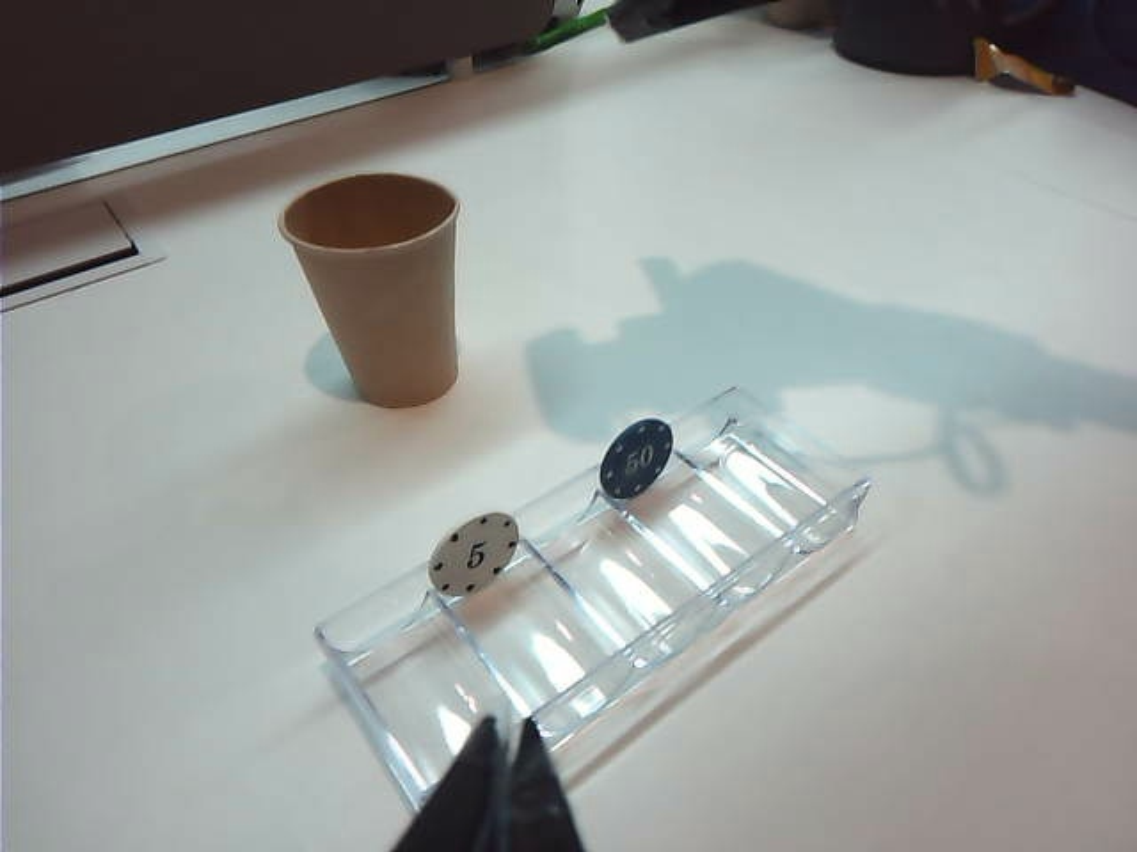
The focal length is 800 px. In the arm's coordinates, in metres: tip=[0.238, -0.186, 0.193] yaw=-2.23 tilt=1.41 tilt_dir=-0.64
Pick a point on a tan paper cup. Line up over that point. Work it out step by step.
Tan paper cup: pixel (375, 286)
Spot straight below the gripper: below the image
Error right in the image ≈ -0.086 m
Error up in the image ≈ 0.252 m
Image right, in the arm's axes = (cos(yaw), sin(yaw)) = (cos(-2.23), sin(-2.23)) = (-0.612, -0.790)
Image up, in the arm's axes = (-sin(yaw), cos(yaw)) = (0.790, -0.612)
Move = error right * image right + error up * image up = -0.086 * (-0.612, -0.790) + 0.252 * (0.790, -0.612) = (0.252, -0.086) m
Goal = tip + move = (0.238, -0.186) + (0.252, -0.086) = (0.490, -0.272) m
Length of the move = sqrt(0.252^2 + (-0.086)^2) = 0.266 m
Lined up to begin with (within 0.02 m)? 0.266 >= 0.02, so no
